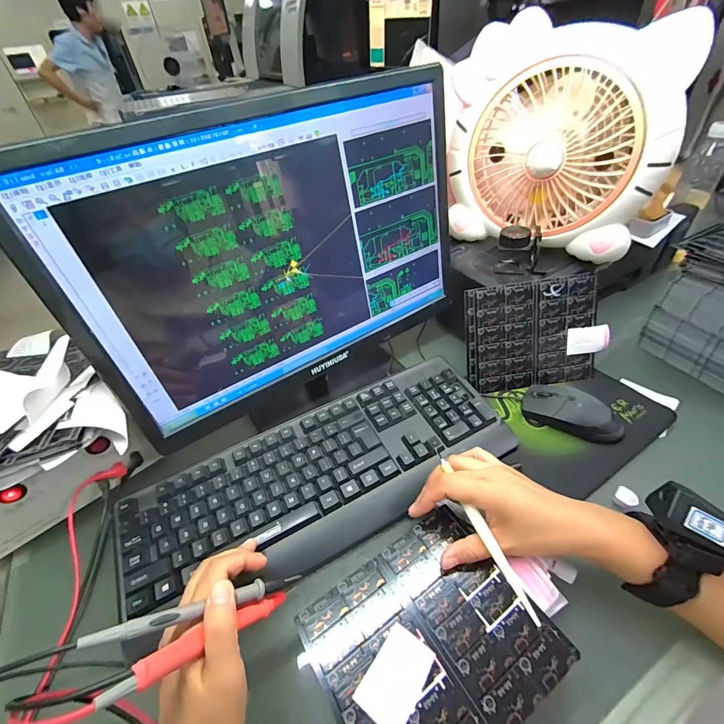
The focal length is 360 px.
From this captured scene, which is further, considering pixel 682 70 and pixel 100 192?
pixel 682 70

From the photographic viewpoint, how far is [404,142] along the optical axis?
408 mm

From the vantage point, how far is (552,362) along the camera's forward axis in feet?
1.658

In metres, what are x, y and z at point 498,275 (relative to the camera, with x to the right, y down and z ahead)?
(0.191, -0.121, 0.506)

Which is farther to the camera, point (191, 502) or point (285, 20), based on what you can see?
point (285, 20)

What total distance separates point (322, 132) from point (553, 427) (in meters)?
0.428

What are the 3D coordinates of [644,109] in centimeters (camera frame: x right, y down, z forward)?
(31.0, -27.7, 39.7)

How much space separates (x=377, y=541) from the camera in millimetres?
374

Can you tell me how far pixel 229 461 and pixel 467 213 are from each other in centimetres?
47.6

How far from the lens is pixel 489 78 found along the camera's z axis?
440 millimetres

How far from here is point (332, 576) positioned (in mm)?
357

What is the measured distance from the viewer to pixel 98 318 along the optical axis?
31.9 cm

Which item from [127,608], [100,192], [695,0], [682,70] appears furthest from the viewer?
[695,0]

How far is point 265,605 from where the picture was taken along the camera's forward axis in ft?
0.903

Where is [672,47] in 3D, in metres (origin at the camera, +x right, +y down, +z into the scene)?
(0.316, -0.319, 0.367)

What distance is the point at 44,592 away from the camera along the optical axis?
386 mm

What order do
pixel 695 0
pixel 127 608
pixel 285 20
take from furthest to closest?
1. pixel 285 20
2. pixel 695 0
3. pixel 127 608

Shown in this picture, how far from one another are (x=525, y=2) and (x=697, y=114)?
3.098ft

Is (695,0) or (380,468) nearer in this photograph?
(380,468)

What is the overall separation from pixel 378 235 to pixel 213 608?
395 millimetres

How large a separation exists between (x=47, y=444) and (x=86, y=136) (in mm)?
255

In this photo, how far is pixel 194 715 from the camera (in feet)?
0.729

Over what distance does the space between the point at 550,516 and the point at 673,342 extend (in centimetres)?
40.1
